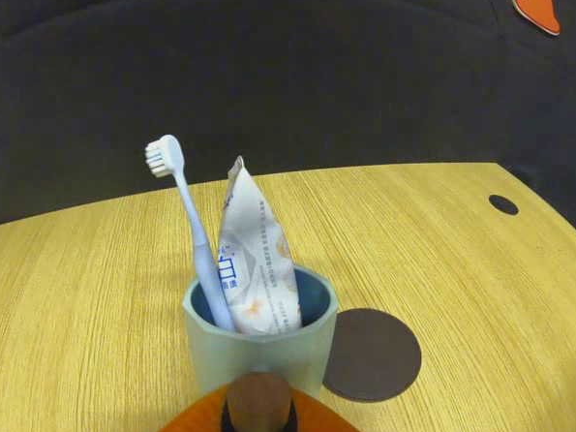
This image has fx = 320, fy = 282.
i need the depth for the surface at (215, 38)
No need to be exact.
The depth is 30 centimetres.
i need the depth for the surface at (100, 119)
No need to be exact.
The depth is 34 centimetres.
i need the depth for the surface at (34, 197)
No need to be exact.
The depth is 39 centimetres.
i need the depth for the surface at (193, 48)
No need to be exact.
The depth is 31 centimetres.
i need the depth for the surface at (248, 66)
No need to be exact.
The depth is 34 centimetres.
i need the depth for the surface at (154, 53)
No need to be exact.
The depth is 30 centimetres.
